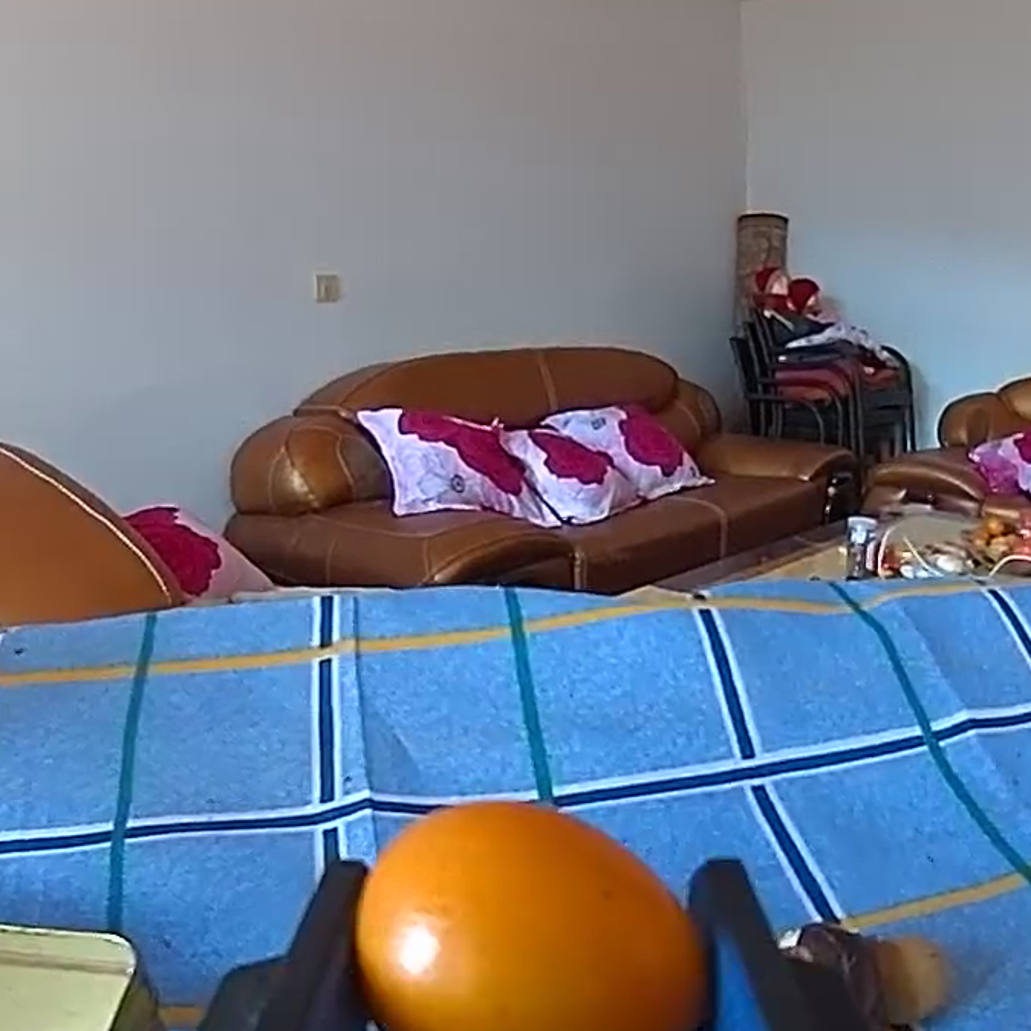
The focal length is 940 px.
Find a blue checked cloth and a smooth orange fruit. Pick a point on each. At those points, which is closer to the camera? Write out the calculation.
Blue checked cloth: at (998, 774), depth ~ 33.5 cm
Smooth orange fruit: at (530, 959), depth ~ 9.3 cm
Depths: 9.3 < 33.5
Closer to the camera: smooth orange fruit
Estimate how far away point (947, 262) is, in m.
3.720
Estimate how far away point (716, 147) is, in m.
4.019
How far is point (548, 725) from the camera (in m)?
0.351
